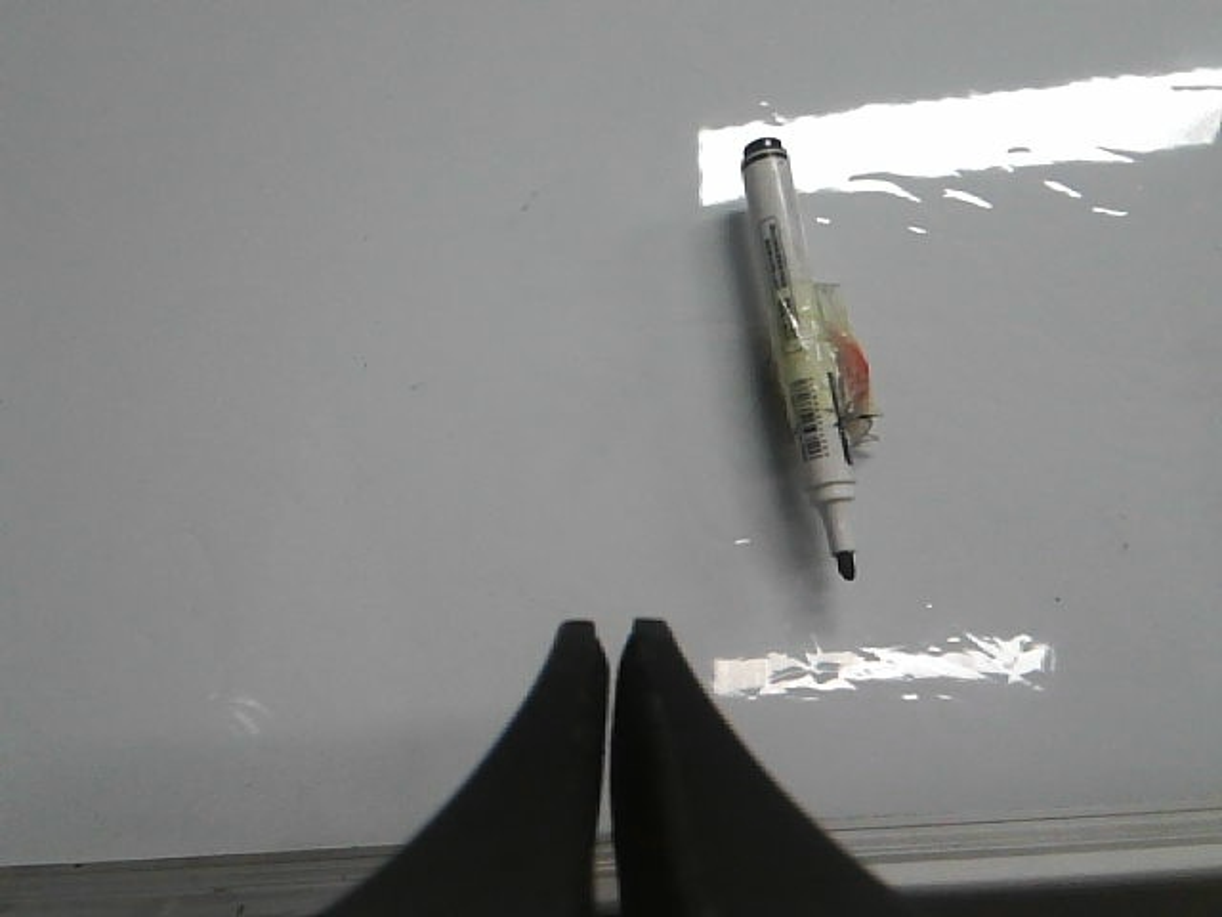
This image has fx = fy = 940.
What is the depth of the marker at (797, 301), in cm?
29.0
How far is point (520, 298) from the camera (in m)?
0.311
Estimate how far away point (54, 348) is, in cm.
30.9
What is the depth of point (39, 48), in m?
0.345
